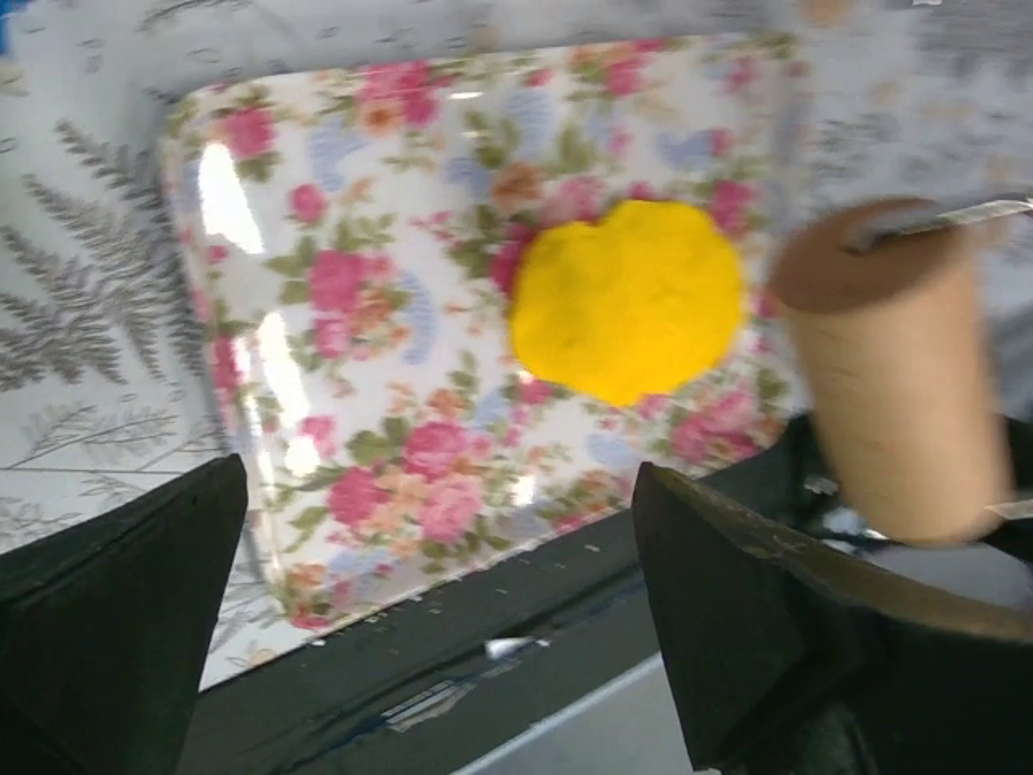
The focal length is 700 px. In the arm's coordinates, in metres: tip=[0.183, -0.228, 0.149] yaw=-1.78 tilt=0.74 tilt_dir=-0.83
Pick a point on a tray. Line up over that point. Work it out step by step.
Tray: at (368, 184)
Going straight down, the gripper lands at: (271, 352)
Error right in the image ≈ 0.039 m
Error up in the image ≈ 0.060 m
Image right, in the arm's axes = (cos(yaw), sin(yaw)) = (cos(-1.78), sin(-1.78)) = (-0.208, -0.978)
Image up, in the arm's axes = (-sin(yaw), cos(yaw)) = (0.978, -0.208)
Move = error right × image right + error up × image up = 0.039 × (-0.208, -0.978) + 0.060 × (0.978, -0.208) = (0.051, -0.051) m
New position = tip + move = (0.183, -0.228) + (0.051, -0.051) = (0.234, -0.279) m
Length of the move = √(0.051² + (-0.051)²) = 0.072 m
Lined up before the move (within 0.02 m)? 0.072 ≥ 0.02, so no
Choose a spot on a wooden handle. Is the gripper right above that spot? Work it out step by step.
Wooden handle: at (882, 307)
Going straight down, the gripper lands at: (271, 352)
Error right in the image ≈ 0.087 m
Error up in the image ≈ 0.037 m
Image right, in the arm's axes = (cos(yaw), sin(yaw)) = (cos(-1.78), sin(-1.78)) = (-0.208, -0.978)
Image up, in the arm's axes = (-sin(yaw), cos(yaw)) = (0.978, -0.208)
Move = error right × image right + error up × image up = 0.087 × (-0.208, -0.978) + 0.037 × (0.978, -0.208) = (0.018, -0.093) m
New position = tip + move = (0.183, -0.228) + (0.018, -0.093) = (0.201, -0.321) m
Length of the move = √(0.018² + (-0.093)²) = 0.095 m
Lined up (within 0.02 m)? 0.095 ≥ 0.02, so no
